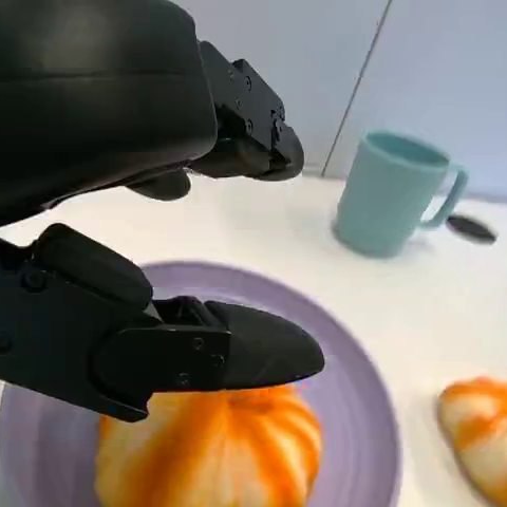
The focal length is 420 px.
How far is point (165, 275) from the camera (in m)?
0.281
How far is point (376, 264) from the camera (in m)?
0.377
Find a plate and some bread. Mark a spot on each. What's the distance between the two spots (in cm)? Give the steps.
Plate: pixel (362, 391), depth ≈ 23.9 cm
Bread: pixel (218, 456), depth ≈ 16.4 cm
Offset in the image plane ≈ 8.3 cm
Depth offset = 23.9 − 16.4 = 7.5 cm
Distance = √(offset in the image plane² + depth offset²) = √(8.3² + 7.5²) = 11.2 cm
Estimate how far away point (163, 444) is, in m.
0.166
